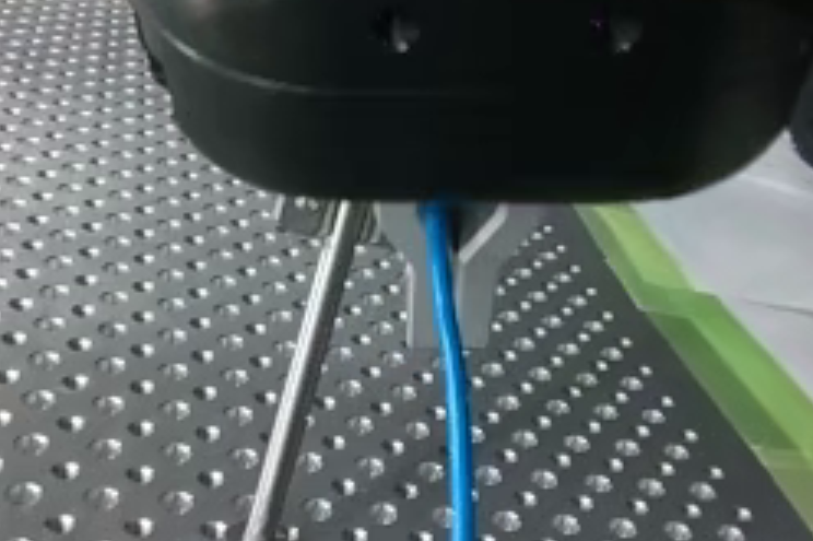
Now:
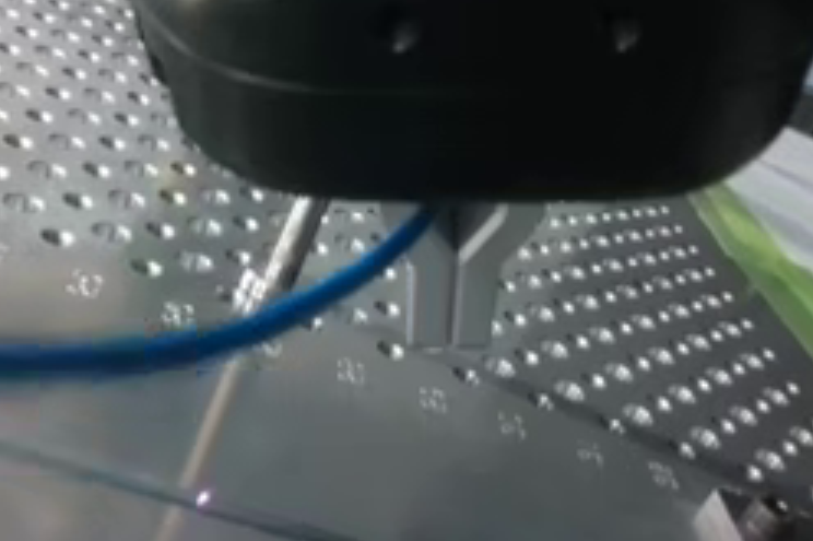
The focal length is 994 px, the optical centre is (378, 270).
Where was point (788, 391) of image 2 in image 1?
[713, 479]
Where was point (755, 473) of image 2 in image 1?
out of view
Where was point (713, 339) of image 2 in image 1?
[640, 437]
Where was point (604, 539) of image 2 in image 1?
out of view
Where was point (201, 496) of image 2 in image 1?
out of view
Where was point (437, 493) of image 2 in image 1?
out of view
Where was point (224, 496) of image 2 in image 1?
out of view
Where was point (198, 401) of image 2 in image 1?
out of view
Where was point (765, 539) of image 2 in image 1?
out of view
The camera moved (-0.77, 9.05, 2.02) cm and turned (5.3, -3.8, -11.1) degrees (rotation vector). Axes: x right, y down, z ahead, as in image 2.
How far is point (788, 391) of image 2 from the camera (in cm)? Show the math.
Same point in image 1: (713, 479)
Lens distortion: small
With the camera's turn undone = (713, 479) rotated by (-5.3, 3.8, 11.1) degrees = (740, 654)
Disparity in y = 654 − 391 = 263 px
Pixels from centre = 654 − 270 = 384 px
Depth = (focal length × move down − pixels from centre × move ahead) / disparity = (994 × 9.05 − 384 × 2.02) / 263 = (8995.7 − 775.68) / 263 = 8220.02 / 263 = 31.3 cm
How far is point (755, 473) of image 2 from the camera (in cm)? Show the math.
Same point in image 1: out of view, so can't triangulate
Estimated depth ≈ 25.9 cm
